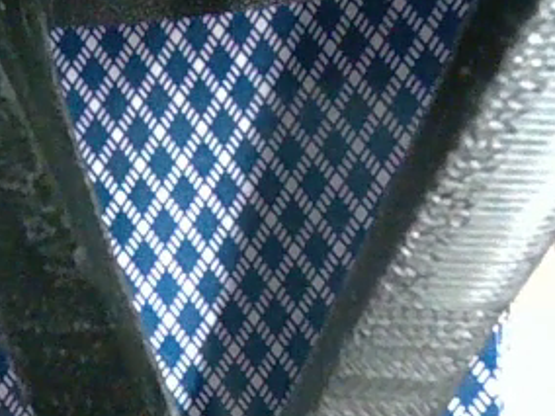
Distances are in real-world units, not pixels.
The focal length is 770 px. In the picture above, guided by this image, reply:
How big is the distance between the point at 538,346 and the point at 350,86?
179 mm

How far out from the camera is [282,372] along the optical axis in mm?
70

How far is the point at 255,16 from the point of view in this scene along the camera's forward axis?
70 mm

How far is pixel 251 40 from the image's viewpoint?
0.07 metres

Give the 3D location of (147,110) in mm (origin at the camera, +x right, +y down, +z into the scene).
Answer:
(-12, -9, 70)

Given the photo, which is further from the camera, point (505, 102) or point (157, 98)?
point (157, 98)

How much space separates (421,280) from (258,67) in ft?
0.09

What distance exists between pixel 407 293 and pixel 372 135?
21 mm

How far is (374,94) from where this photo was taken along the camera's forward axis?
0.232 ft

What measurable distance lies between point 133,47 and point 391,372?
0.120 feet

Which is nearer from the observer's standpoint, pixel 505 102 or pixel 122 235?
pixel 505 102

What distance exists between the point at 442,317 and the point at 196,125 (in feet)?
0.09

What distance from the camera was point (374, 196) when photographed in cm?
7.1

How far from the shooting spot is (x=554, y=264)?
9.12 inches

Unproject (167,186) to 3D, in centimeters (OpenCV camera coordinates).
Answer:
(-1.0, -0.2, 7.0)

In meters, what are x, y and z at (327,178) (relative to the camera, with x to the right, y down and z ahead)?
(0.004, -0.003, 0.071)

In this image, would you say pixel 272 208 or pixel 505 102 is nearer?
pixel 505 102

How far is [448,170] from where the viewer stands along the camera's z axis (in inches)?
2.00

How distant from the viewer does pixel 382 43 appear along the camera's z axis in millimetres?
70

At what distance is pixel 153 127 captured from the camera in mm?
70
